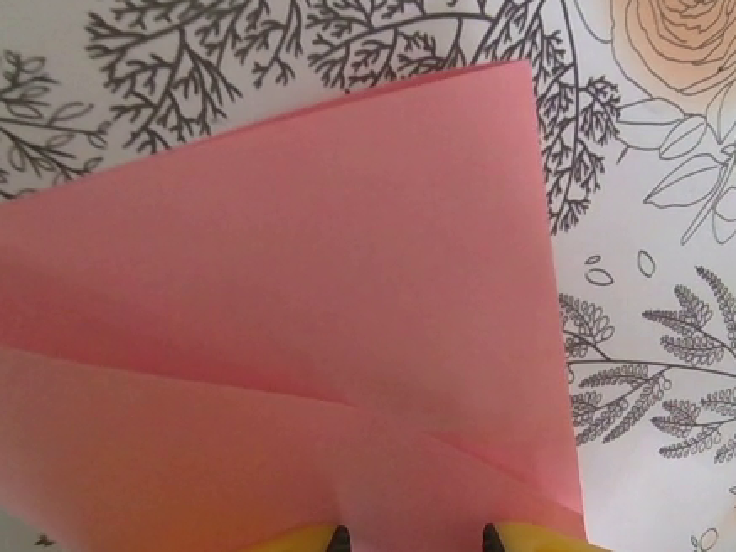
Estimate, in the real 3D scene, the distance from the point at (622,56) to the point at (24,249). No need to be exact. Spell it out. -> eight centimetres
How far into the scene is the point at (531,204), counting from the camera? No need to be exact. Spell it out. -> nine centimetres
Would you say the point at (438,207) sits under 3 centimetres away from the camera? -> nope
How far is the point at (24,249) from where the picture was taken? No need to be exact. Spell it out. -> seven centimetres
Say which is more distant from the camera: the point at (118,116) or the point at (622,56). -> the point at (622,56)
